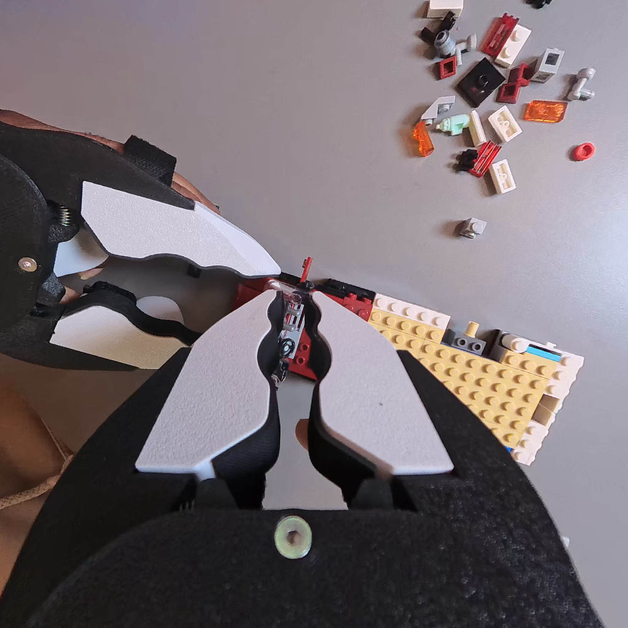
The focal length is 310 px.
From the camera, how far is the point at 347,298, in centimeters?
It's about 17.2 cm away.
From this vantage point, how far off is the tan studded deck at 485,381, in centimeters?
The depth is 17.4 cm.
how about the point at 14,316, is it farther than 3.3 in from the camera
yep
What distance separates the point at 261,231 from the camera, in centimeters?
The point at 261,231 sits about 19.5 cm away.
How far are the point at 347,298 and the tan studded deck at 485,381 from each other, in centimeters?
Around 8.6 cm, point to point.
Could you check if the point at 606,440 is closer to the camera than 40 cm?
yep
